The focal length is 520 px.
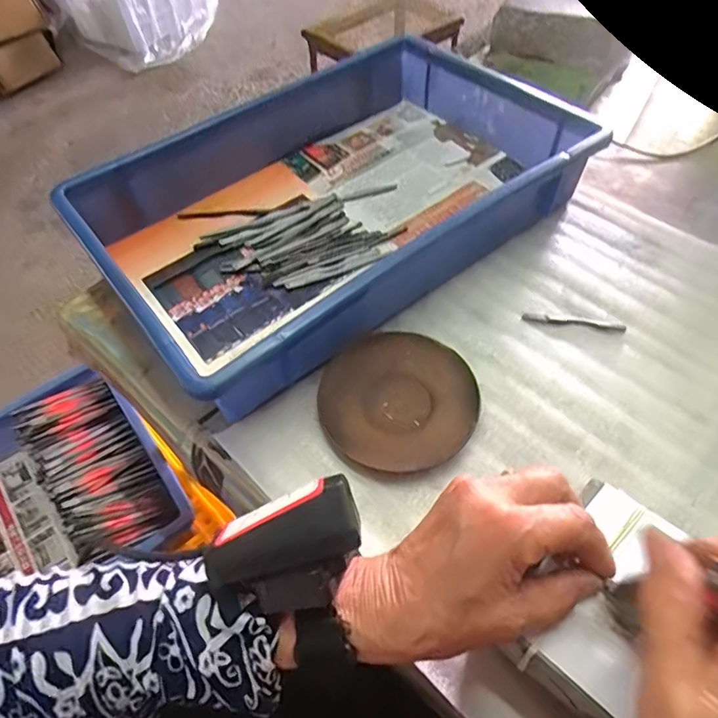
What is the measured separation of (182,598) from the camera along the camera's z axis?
247 mm

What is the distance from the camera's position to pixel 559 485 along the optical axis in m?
0.254

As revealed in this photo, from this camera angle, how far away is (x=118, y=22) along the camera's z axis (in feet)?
6.557

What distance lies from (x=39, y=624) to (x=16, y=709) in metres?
0.035

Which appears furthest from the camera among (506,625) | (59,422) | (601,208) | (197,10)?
(197,10)

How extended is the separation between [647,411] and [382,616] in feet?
0.851

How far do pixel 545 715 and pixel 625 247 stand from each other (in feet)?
1.256

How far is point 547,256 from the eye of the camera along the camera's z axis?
1.546 feet

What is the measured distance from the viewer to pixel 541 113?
0.502 m

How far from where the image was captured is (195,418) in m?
0.400

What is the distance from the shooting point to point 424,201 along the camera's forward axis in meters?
0.522

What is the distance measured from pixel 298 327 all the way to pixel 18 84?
1.887 meters

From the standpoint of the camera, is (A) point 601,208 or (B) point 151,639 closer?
(B) point 151,639

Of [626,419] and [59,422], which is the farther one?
[59,422]

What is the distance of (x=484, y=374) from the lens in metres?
0.395

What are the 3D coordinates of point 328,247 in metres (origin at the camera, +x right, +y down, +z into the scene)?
(-0.029, -0.105, 0.484)

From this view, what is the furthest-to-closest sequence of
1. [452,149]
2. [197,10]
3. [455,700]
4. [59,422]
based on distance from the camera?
1. [197,10]
2. [59,422]
3. [452,149]
4. [455,700]

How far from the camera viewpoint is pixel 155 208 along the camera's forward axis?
0.516m

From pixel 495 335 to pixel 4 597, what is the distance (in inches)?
14.02

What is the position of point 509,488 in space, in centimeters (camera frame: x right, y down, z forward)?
(7.2, 6.2, 24.9)

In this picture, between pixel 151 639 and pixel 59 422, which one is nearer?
pixel 151 639

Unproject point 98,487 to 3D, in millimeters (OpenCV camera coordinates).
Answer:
(-306, 151, 608)

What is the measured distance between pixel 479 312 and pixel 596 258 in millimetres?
128
